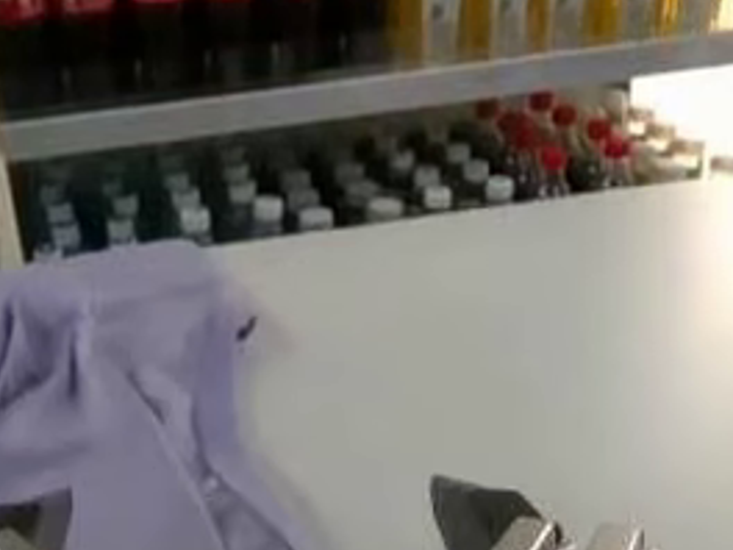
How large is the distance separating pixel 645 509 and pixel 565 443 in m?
0.037

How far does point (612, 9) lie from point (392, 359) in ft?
2.638

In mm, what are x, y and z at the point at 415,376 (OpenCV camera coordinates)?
(17, 38, 349)

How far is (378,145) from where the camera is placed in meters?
1.234

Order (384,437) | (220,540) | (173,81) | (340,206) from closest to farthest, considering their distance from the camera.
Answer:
(220,540) < (384,437) < (173,81) < (340,206)

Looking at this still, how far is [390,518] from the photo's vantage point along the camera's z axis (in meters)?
0.281

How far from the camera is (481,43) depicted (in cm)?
102.8

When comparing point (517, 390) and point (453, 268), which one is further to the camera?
point (453, 268)

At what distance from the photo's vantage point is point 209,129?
3.135 feet

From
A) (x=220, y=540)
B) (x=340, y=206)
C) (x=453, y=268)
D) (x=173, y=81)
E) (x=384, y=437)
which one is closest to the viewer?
(x=220, y=540)

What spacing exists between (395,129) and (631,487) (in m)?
1.017

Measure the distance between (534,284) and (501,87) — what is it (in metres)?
0.656

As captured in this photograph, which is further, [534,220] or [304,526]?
[534,220]

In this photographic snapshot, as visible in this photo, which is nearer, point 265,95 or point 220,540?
point 220,540

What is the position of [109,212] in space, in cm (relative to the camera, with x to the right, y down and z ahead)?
(-31.6, -7.7, 110.0)

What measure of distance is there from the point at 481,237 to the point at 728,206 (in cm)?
13.0

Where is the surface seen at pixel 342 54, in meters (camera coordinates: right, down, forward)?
(-0.029, -0.235, 1.000)

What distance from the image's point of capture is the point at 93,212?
43.31 inches

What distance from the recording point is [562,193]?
1108 millimetres

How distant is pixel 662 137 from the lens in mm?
1273

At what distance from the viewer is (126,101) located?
92.6cm

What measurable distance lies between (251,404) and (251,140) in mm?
917

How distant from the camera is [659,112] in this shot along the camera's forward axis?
1.306 m
